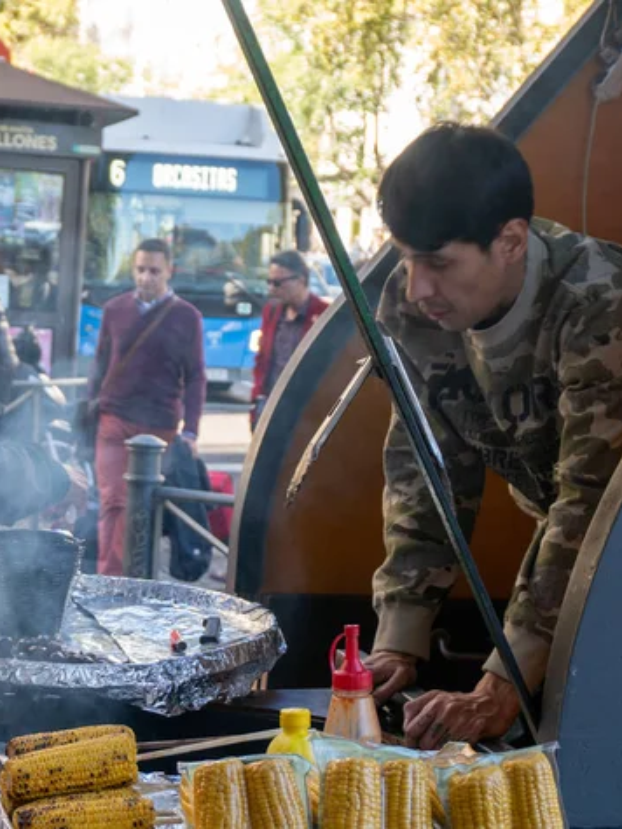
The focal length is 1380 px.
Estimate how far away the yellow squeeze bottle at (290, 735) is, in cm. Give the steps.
Edges: (281, 710), (312, 763)
Real span ≈ 10.0 cm
Span in pixels = sqrt((312 - 281)^2 + (763 - 710)^2) = 61 px
Distance = focal length * real span / span in pixels = 1380 * 10.0 / 61 = 226.2 cm
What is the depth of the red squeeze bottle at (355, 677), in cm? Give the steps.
Edges: (353, 624), (353, 740)
Real span ≈ 21.6 cm
Span in pixels = 740 - 624 = 116 px
Distance = focal length * real span / span in pixels = 1380 * 21.6 / 116 = 257.0 cm
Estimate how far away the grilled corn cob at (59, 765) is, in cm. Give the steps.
Edges: (0, 784), (136, 756)
Real span ≈ 22.8 cm
Span in pixels = sqrt((136 - 0)^2 + (784 - 756)^2) = 139 px
Distance = focal length * real span / span in pixels = 1380 * 22.8 / 139 = 226.4 cm
